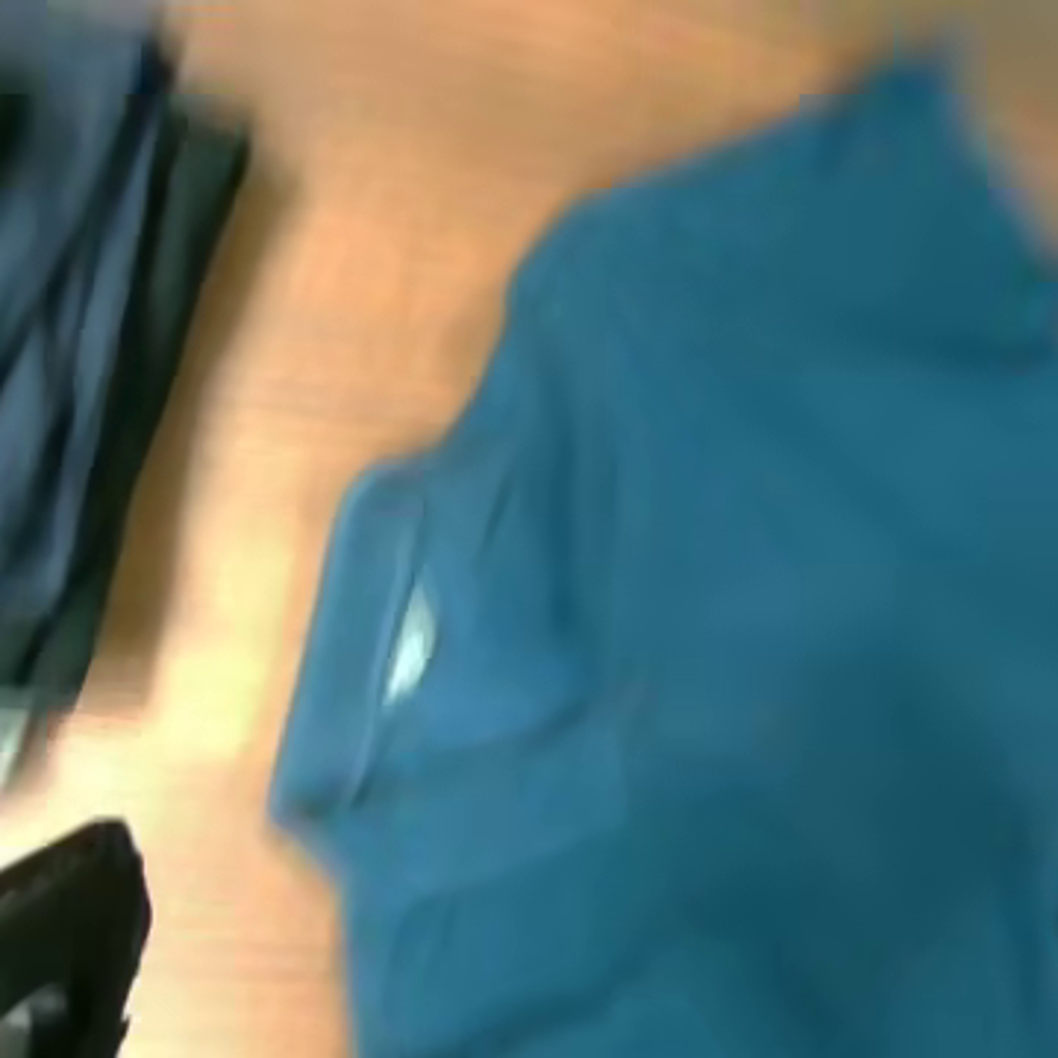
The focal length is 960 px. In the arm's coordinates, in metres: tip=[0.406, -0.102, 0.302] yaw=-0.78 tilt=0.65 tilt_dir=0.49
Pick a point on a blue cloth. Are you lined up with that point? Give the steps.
Blue cloth: at (841, 592)
Spot straight below the gripper: (443, 726)
Error right in the image ≈ 0.182 m
Error up in the image ≈ 0.061 m
Image right, in the arm's axes = (cos(yaw), sin(yaw)) = (cos(-0.78), sin(-0.78)) = (0.711, -0.703)
Image up, in the arm's axes = (-sin(yaw), cos(yaw)) = (0.703, 0.711)
Move = error right * image right + error up * image up = 0.182 * (0.711, -0.703) + 0.061 * (0.703, 0.711) = (0.172, -0.085) m
Target = tip + move = (0.406, -0.102) + (0.172, -0.085) = (0.578, -0.187) m
Length of the move = sqrt(0.172^2 + (-0.085)^2) = 0.192 m
Lined up (within 0.02 m)? 0.192 >= 0.02, so no
